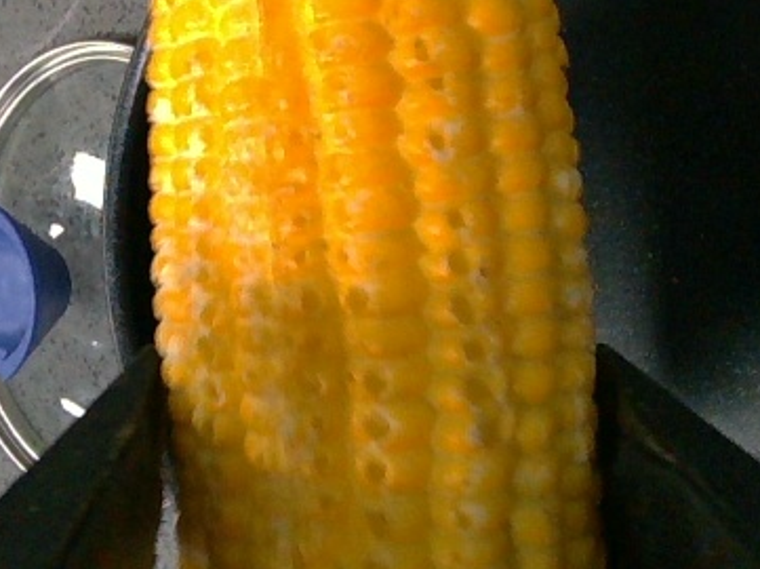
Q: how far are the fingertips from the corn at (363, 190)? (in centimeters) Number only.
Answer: 3.1
